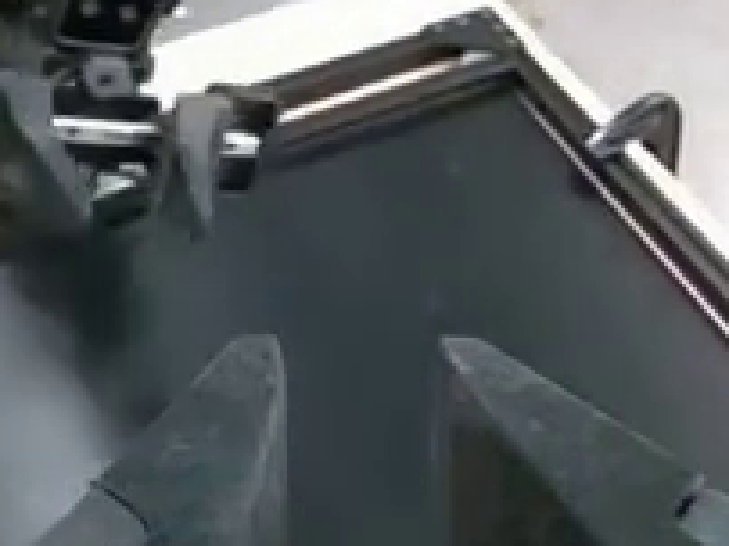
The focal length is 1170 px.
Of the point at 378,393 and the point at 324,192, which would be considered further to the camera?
the point at 324,192

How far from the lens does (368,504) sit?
0.642 meters

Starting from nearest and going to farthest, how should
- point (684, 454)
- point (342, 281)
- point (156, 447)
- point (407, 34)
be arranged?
point (156, 447)
point (684, 454)
point (342, 281)
point (407, 34)

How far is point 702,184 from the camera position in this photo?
80.54 inches

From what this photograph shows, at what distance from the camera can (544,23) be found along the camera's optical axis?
2.411 meters

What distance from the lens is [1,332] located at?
0.748 metres

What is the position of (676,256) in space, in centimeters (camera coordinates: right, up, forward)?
(19.3, 1.1, 74.7)

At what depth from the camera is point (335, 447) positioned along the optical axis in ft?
2.197

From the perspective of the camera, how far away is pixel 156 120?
535 millimetres

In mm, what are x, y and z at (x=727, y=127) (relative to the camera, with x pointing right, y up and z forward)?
(651, 266, 2149)

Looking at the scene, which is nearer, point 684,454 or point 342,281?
point 684,454

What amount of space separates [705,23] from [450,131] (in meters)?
1.686

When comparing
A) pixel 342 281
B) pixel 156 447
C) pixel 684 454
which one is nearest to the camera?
pixel 156 447

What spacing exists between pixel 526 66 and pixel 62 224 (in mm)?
500

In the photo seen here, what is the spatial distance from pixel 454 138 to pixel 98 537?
31.38 inches

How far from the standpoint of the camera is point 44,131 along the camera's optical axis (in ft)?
1.567

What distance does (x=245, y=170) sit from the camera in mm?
574

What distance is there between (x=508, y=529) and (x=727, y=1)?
2.513 metres

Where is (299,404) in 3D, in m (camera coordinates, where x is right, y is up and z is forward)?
(-0.039, -0.076, 0.692)

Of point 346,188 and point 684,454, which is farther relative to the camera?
point 346,188

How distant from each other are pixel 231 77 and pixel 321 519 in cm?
40.6

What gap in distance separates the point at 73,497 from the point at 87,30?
0.904 ft

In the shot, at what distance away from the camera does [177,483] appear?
0.075 meters
